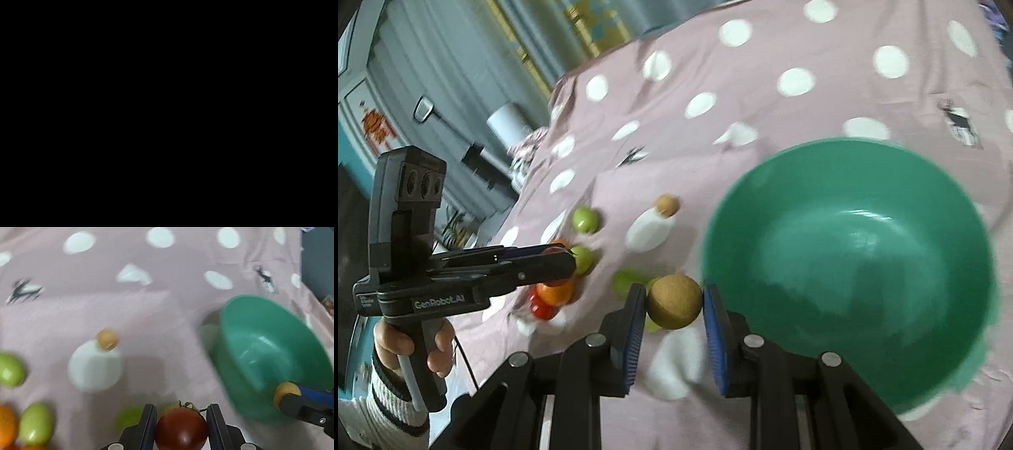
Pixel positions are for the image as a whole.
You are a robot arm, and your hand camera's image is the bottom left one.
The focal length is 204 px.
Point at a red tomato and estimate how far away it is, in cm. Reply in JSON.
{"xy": [181, 437], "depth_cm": 10.1}
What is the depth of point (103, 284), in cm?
30.8
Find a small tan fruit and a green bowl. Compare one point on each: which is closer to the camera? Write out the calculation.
Small tan fruit: at (107, 339), depth ≈ 24.2 cm
Green bowl: at (253, 343), depth ≈ 34.3 cm
Depths: 24.2 < 34.3
Answer: small tan fruit
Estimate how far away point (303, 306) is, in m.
0.598
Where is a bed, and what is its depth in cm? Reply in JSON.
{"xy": [104, 270], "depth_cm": 33.9}
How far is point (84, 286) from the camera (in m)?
0.300
